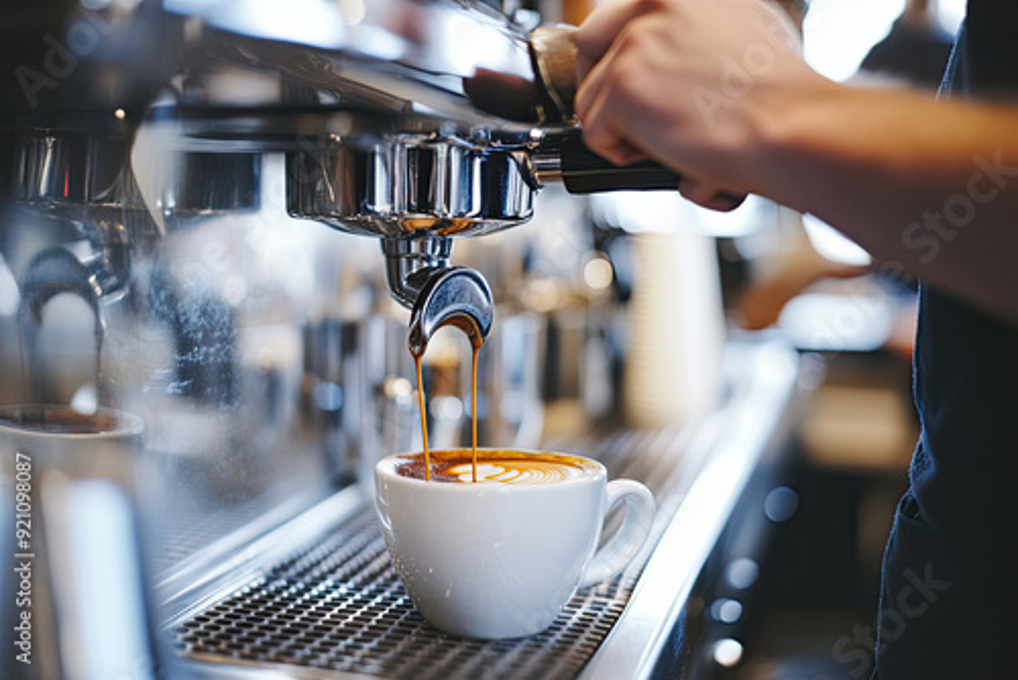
distance camera the portafilter spout at pixel (x=450, y=308)
(in cm)
Answer:
58.1 cm
Camera-to-cup handle range, in cm?
Answer:
64.8 cm
camera to the white ceramic cup at pixel (x=503, y=540) distance pls
(in cm)
Answer:
57.0 cm
how far away is point (x=689, y=133) from the camera in this shot
(in cm)
Answer:
50.9 cm
